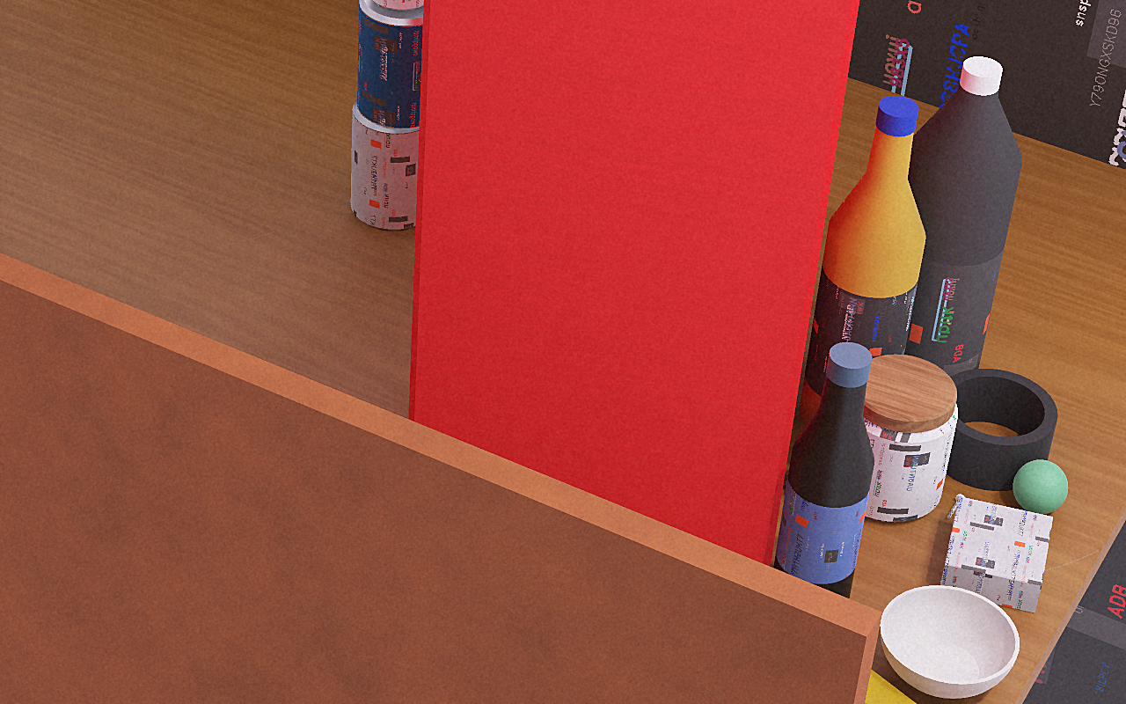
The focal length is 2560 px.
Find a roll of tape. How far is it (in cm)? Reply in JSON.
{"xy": [1006, 410], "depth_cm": 209.7}
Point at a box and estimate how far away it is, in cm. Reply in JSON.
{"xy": [998, 553], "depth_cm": 194.0}
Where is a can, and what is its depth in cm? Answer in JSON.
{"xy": [390, 66], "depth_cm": 215.1}
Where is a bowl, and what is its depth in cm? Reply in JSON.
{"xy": [948, 641], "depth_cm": 189.8}
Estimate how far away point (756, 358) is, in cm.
179.0
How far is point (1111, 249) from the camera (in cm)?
231.6
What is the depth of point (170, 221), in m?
2.256
